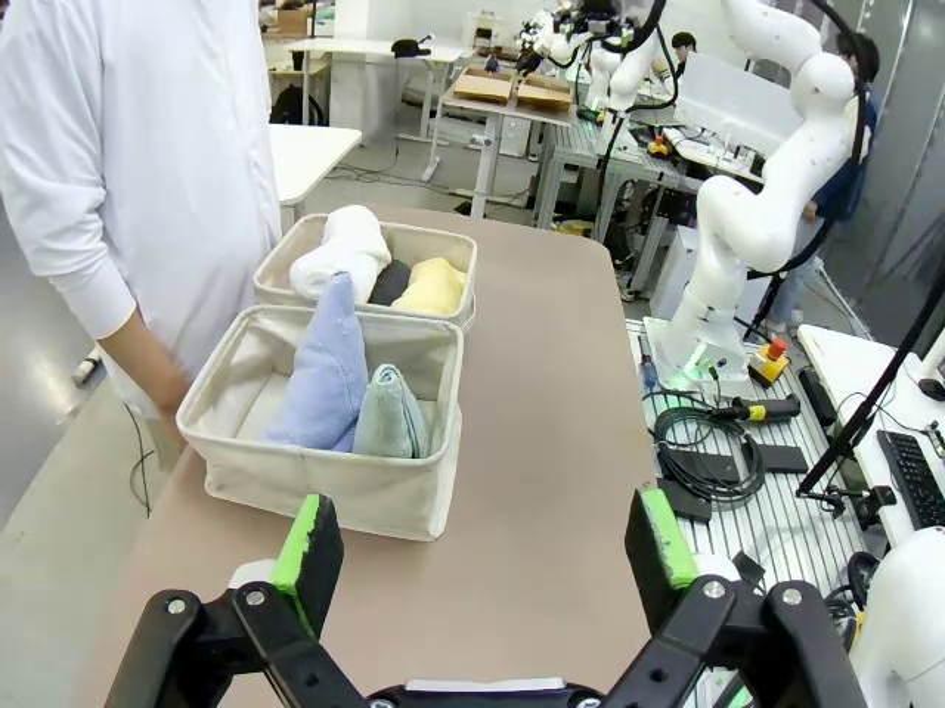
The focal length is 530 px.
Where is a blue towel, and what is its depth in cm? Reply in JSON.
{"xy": [316, 419], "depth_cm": 53.3}
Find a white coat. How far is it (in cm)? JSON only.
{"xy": [139, 177], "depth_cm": 51.4}
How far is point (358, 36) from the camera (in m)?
3.288
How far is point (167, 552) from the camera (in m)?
0.490
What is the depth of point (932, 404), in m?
1.013
